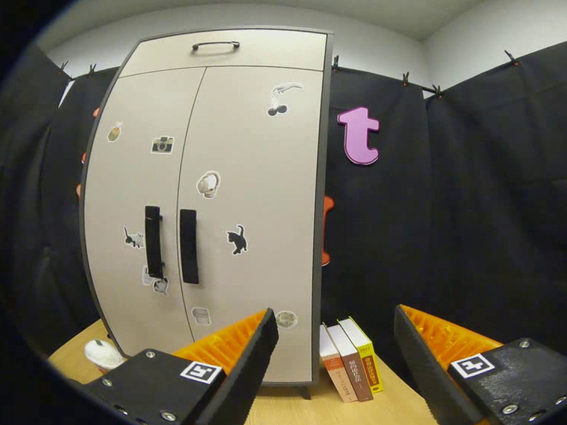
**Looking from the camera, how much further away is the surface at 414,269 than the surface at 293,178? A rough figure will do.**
51 centimetres

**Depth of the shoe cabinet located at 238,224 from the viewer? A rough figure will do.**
45 centimetres

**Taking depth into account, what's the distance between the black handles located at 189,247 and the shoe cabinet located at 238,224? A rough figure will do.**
11 centimetres

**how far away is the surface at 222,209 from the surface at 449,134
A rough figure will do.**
103 centimetres

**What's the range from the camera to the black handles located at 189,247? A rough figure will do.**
41 centimetres

